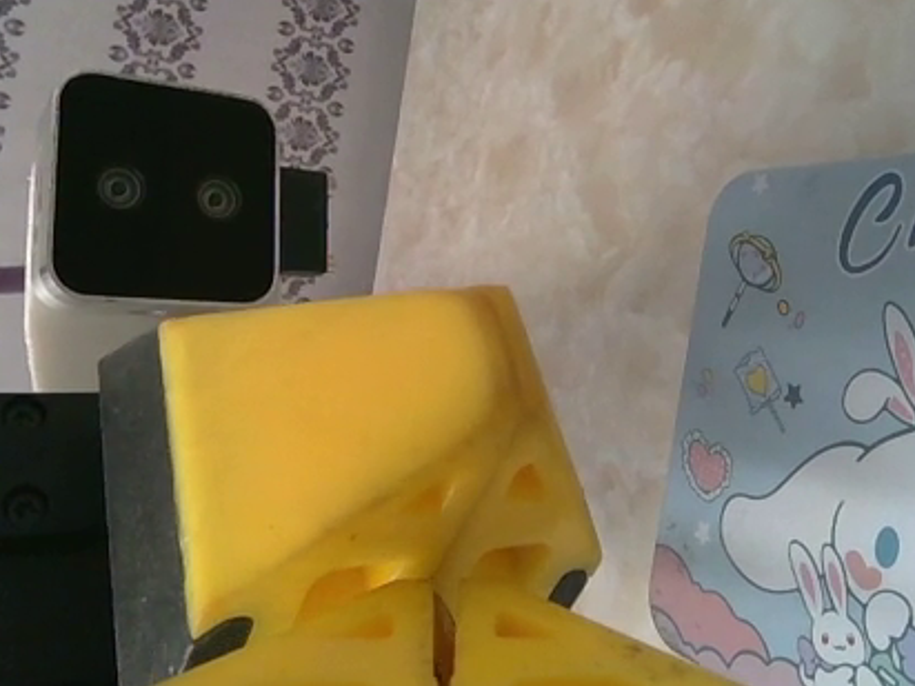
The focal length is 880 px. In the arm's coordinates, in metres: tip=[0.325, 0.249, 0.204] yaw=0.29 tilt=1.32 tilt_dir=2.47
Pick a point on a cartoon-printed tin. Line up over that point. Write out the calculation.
Cartoon-printed tin: pixel (909, 525)
Where the gripper would land: (448, 625)
Offset right in the picture ~ -0.032 m, ignoring height (the point only appears right of the landing spot because of the viewpoint)
Offset up in the picture ~ 0.027 m
Picture right, in the arm's axes = (cos(yaw), sin(yaw)) = (cos(0.29), sin(0.29)) = (0.958, 0.286)
Picture up, in the arm's axes = (-sin(yaw), cos(yaw)) = (-0.286, 0.958)
Move = offset right * picture right + offset up * picture up = -0.032 * (0.958, 0.286) + 0.027 * (-0.286, 0.958) = (-0.038, 0.017) m
Target = tip + move = (0.325, 0.249) + (-0.038, 0.017) = (0.287, 0.266) m
Distance to move = sqrt((-0.038)**2 + 0.017**2) = 0.042 m
Lined up before the move (within 0.02 m)? 0.042 >= 0.02, so no
